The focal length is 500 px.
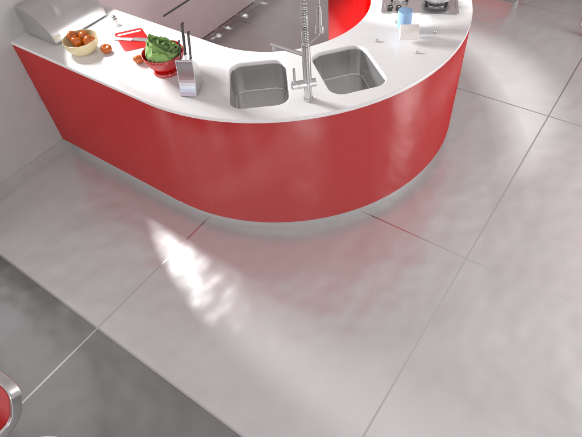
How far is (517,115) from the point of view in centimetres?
370

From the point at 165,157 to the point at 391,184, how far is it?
1364 mm

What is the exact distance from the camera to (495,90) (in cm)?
390

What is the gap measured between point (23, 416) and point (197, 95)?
1.83 metres

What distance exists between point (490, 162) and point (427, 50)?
1.03m

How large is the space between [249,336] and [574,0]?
4369 millimetres

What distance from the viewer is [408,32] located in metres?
2.75

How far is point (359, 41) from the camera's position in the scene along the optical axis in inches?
113

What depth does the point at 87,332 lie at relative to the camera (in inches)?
109

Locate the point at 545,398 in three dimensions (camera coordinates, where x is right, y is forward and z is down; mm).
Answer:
(1202, 2382, 847)

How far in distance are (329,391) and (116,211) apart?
1.84 metres

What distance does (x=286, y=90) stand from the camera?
114 inches

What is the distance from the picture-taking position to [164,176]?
3.13m

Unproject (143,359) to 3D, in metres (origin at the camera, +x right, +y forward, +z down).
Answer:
(-0.78, 2.65, 0.74)

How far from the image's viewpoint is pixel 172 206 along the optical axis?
11.0ft

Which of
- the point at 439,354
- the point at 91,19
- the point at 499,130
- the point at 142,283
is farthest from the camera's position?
the point at 499,130

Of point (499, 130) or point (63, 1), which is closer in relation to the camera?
point (63, 1)

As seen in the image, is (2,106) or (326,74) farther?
(2,106)

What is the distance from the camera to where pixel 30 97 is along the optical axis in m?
3.40

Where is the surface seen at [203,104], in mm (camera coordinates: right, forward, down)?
(-451, 2588, -585)

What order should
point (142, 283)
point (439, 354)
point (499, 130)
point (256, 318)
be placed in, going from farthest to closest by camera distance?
point (499, 130)
point (142, 283)
point (256, 318)
point (439, 354)

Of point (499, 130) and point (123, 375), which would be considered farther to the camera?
point (499, 130)

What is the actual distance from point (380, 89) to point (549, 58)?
2.36m
